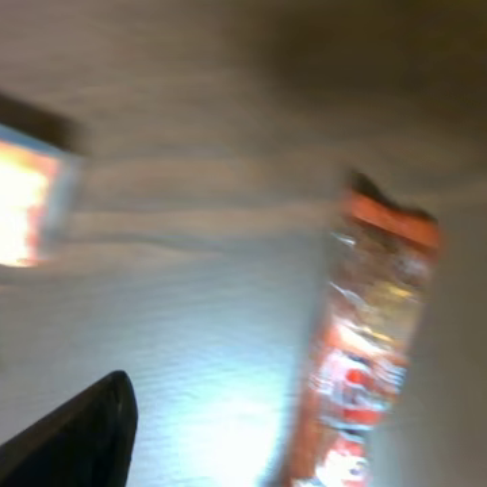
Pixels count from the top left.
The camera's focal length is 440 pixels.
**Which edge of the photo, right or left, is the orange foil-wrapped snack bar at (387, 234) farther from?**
left

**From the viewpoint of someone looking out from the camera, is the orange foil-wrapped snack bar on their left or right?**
right

